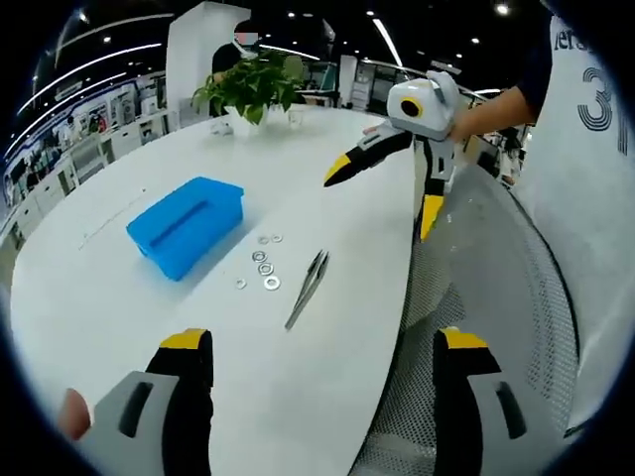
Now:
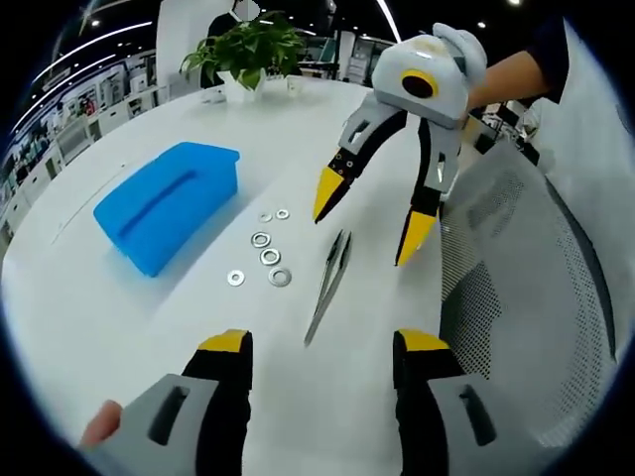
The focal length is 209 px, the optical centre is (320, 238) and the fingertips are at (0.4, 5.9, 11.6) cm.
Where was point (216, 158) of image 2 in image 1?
[225, 192]
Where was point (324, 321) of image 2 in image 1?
[302, 316]
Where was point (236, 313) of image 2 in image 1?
[238, 310]
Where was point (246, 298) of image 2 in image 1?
[247, 298]
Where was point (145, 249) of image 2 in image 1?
[171, 259]
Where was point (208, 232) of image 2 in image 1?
[220, 250]
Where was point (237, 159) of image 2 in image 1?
[242, 194]
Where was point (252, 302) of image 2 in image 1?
[251, 301]
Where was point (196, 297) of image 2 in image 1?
[210, 296]
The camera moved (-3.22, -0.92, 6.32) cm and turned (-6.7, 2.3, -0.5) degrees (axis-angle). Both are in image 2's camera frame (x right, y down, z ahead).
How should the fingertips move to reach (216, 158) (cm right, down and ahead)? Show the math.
Match in image 1: (225, 192)
Lens distortion: too large to triangulate
Estimated depth: about 22.7 cm
Right of the camera: about -13.1 cm
Down from the camera: about -10.2 cm
From the fingertips = (right, down, depth) - fingertips = (-13.1, -10.2, 22.7) - (0.4, 5.9, 11.6) = (-13.5, -16.1, 11.1) cm
Between the fingers? no
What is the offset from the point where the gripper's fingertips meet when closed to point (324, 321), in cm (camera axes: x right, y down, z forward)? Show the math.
Match in image 1: (302, 316)
Lens distortion: small
Without the rotation = (302, 316) rotated by (6.7, -2.3, 0.5) degrees = (294, 289)
Parallax in y = 289 - 321 = -32 px
Pixels from centre = 289 - 238 = 51 px
Depth = (focal length * move down - pixels from centre * move ahead) / parallax = (209 * (-0.92) - 51 * 6.32) / (-32) = (-192.28 - 322.32) / (-32) = -514.6 / (-32) = 16.1 cm
Right of the camera: about 0.3 cm
Down from the camera: about 6.7 cm
From the fingertips = (right, down, depth) - fingertips = (0.3, 6.7, 16.1) - (0.4, 5.9, 11.6) = (-0.1, 0.8, 4.5) cm
Between the fingers? no
